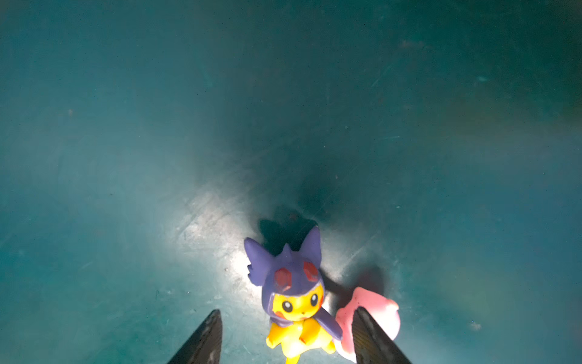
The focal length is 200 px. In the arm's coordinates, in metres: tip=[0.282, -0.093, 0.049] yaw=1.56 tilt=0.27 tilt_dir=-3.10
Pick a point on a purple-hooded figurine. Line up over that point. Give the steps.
Purple-hooded figurine: at (295, 302)
Spot straight below the gripper: (284, 304)
Offset right in the picture ≈ 0.006 m
Offset up in the picture ≈ 0.001 m
Picture right, in the arm's axes = (cos(yaw), sin(yaw)) = (cos(1.56), sin(1.56)) = (0.011, 1.000)
Picture up, in the arm's axes = (-sin(yaw), cos(yaw)) = (-1.000, 0.011)
Move = offset right · picture right + offset up · picture up = 0.006 · (0.011, 1.000) + 0.001 · (-1.000, 0.011) = (-0.001, 0.006) m
Goal = tip + move = (0.282, -0.093) + (-0.001, 0.006) = (0.281, -0.087) m
Length of the move = √((-0.001)² + 0.006²) = 0.006 m
Lined up to begin with (within 0.02 m)? 0.006 < 0.02, so yes
